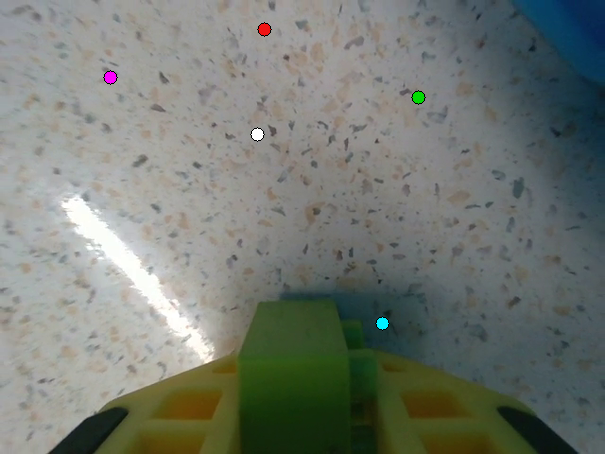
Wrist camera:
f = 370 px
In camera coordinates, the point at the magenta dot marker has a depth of 3.7 in.
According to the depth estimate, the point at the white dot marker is 3.7 in from the camera.
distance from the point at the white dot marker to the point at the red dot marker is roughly 1.0 in
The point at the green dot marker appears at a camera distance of 3.6 in.
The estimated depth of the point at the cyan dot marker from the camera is 3.9 in.
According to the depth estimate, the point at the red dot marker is 3.6 in from the camera.
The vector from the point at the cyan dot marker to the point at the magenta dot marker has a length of 3.8 in.
